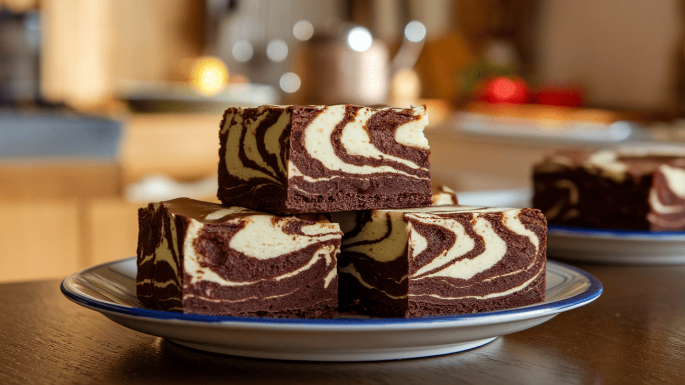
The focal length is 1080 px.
Q1. Is the distance from the camera to the white ceramic plate at (320,332) greater than the distance to the cream cheese brownie at (439,259)? (yes/no)
A1. no

Q2. depth from camera for the point at (365,140)
A2. 45.2 centimeters

Q3. What is the depth value of the point at (473,276)?
A3. 42.4 centimeters

Q4. Roughly how far is the point at (473,276) from the white ceramic plate at (320,332) in the actual scene?
A4. 9.5 centimeters

Q5. How far is the point at (333,236) from me, looking through this camera?
A5. 41.8 centimeters

Q6. Distance of the point at (438,269) from the lens?
A6. 41.8 centimeters

